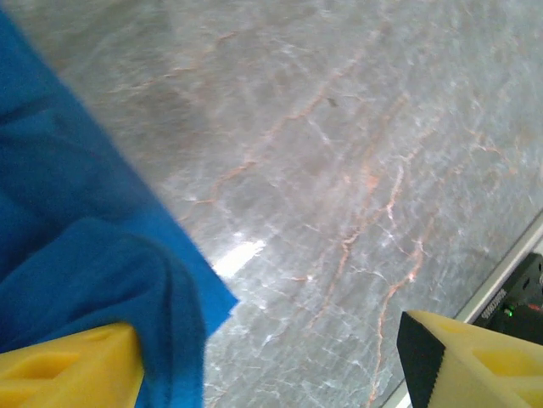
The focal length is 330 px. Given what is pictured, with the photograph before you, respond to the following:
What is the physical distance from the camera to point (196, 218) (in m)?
0.16

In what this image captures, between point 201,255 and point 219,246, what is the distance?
1.1cm

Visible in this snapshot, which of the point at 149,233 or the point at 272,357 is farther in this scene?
the point at 272,357

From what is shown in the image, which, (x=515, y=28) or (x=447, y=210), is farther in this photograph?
(x=515, y=28)

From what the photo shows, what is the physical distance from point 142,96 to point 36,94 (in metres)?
0.04

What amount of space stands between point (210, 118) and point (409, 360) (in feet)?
0.42

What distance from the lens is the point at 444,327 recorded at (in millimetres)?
79

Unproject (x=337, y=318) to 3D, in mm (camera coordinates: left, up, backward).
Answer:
(-47, -76, -223)

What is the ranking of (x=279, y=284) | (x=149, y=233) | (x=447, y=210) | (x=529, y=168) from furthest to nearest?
(x=529, y=168)
(x=447, y=210)
(x=279, y=284)
(x=149, y=233)

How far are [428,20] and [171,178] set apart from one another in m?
0.22

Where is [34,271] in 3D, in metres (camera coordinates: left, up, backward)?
(0.083, -0.024, -0.118)

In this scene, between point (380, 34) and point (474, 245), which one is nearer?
point (380, 34)

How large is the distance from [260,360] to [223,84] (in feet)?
0.50

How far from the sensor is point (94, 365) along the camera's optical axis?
6.9 centimetres

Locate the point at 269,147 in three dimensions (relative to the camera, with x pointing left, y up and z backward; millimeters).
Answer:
(-1, 31, -180)

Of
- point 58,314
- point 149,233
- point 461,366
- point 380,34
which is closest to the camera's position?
point 461,366

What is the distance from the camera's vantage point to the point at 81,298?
117 mm

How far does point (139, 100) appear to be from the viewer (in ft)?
0.47

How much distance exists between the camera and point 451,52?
260mm

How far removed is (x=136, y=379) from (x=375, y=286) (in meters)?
0.19

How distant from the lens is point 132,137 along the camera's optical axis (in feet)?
0.47

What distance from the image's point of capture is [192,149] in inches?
6.23

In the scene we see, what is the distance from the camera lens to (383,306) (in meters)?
0.25
